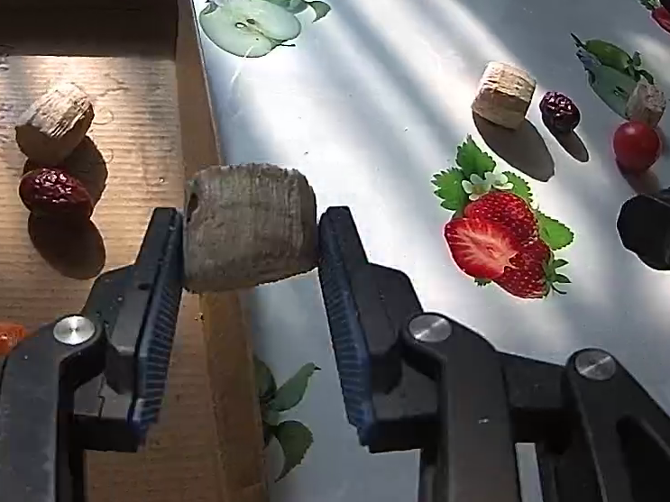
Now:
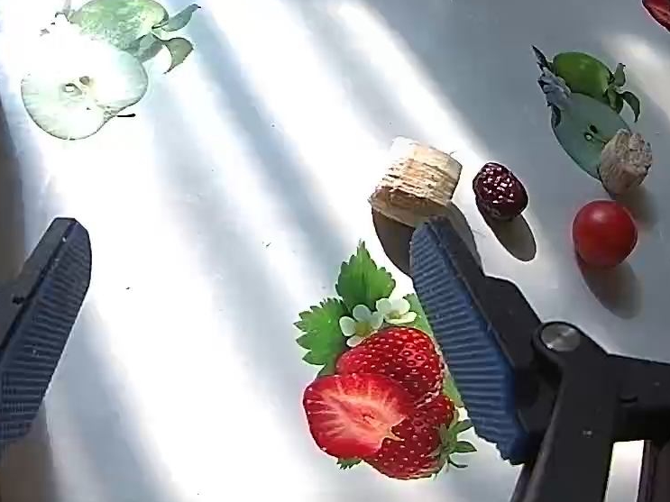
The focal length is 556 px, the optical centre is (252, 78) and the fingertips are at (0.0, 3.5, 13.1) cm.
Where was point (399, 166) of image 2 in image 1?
[495, 75]
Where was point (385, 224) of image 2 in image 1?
[483, 123]
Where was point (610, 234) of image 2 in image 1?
[643, 142]
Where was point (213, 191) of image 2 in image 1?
[360, 95]
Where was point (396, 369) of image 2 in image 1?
[505, 218]
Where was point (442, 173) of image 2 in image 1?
[525, 81]
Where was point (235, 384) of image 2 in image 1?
[394, 221]
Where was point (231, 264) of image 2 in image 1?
[380, 141]
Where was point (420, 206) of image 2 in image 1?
[509, 107]
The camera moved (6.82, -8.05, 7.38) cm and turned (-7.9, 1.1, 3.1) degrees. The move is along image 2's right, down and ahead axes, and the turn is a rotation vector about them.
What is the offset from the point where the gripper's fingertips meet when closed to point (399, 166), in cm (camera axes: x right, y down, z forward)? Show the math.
In image 1: (495, 75)
Lens distortion: large, but it mostly cancels out here
Corrected for the turn = (495, 75) rotated by (7.9, -1.1, -3.1) degrees = (483, -15)
Parallax in y = -15 - 166 = -181 px
Pixels from centre = -15 - 78 = -93 px
Depth = (focal length × move down - pixels from centre × move ahead) / parallax = (556 × (-8.05) - (-93) × 7.38) / (-181) = (-4475.8 - (-686.34)) / (-181) = -3789.46 / (-181) = 20.9 cm
Right of the camera ≈ 5.7 cm
Down from the camera ≈ 3.4 cm
From the fingertips = (right, down, depth) - fingertips = (5.7, 3.4, 20.9) - (0.0, 3.5, 13.1) = (5.7, -0.1, 7.8) cm
Between the fingers? no
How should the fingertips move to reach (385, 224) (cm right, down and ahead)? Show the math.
In image 1: (483, 123)
Lens distortion: large, but it mostly cancels out here
Corrected for the turn = (483, 123) rotated by (7.9, -1.1, -3.1) degrees = (471, 34)
Parallax in y = 34 - 224 = -190 px
Pixels from centre = 34 - 78 = -44 px
Depth = (focal length × move down - pixels from centre × move ahead) / parallax = (556 × (-8.05) - (-44) × 7.38) / (-190) = (-4475.8 - (-324.72)) / (-190) = -4151.08 / (-190) = 21.8 cm
Right of the camera ≈ 5.5 cm
Down from the camera ≈ 6.0 cm
From the fingertips = (right, down, depth) - fingertips = (5.5, 6.0, 21.8) - (0.0, 3.5, 13.1) = (5.5, 2.5, 8.7) cm
Between the fingers? no
